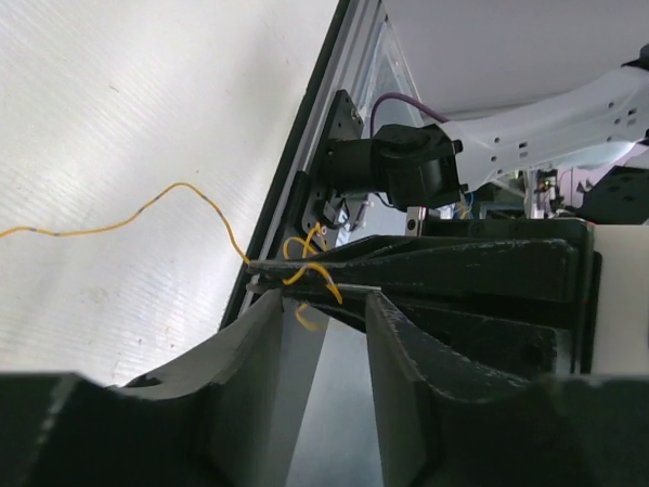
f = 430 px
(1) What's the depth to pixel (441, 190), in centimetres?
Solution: about 42.7 centimetres
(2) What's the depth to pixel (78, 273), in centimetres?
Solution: about 25.6 centimetres
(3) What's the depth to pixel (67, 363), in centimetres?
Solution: about 25.1 centimetres
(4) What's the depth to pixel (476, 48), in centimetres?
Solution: about 67.5 centimetres
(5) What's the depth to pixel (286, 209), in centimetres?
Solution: about 44.0 centimetres
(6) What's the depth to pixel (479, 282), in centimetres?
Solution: about 16.4 centimetres
